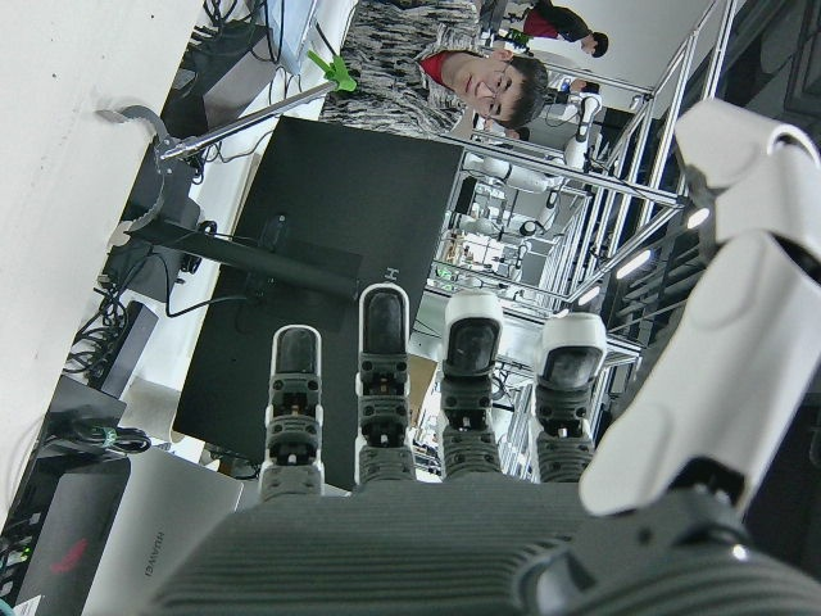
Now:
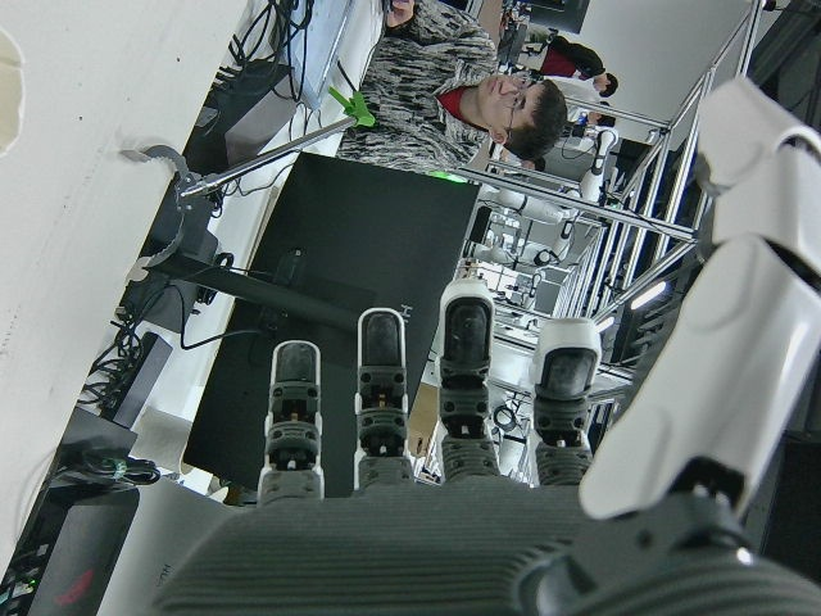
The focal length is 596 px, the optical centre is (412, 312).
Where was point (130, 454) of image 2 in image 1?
[119, 424]
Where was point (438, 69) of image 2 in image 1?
[419, 34]
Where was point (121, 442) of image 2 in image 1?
[110, 411]
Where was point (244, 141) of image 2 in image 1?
[223, 104]
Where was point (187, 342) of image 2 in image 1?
[173, 309]
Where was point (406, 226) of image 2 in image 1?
[390, 189]
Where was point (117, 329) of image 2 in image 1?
[101, 297]
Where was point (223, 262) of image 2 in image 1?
[207, 230]
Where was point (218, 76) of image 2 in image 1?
[194, 36]
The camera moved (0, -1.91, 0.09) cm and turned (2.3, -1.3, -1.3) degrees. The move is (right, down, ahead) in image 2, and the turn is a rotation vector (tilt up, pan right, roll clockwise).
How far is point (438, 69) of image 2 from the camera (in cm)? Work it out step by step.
In image 1: (419, 34)
Lens distortion: small
With the camera's turn undone = (419, 34) rotated by (-2.3, 1.3, 1.3) degrees = (438, 63)
Parallax in y = 63 - 69 = -6 px, too small to triangulate
Depth ≈ 167.1 cm
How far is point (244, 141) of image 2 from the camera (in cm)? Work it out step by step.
In image 1: (223, 104)
Lens distortion: small
With the camera's turn undone = (223, 104) rotated by (-2.3, 1.3, 1.3) degrees = (245, 128)
Parallax in y = 128 - 141 = -13 px
Pixels from centre = 128 - 312 = -184 px
Depth = (focal length * move down - pixels from centre * move ahead) / parallax = (596 * (-1.91) - (-184) * 0.09) / (-13) = (-1138.36 - (-16.56)) / (-13) = -1121.8 / (-13) = 86.3 cm
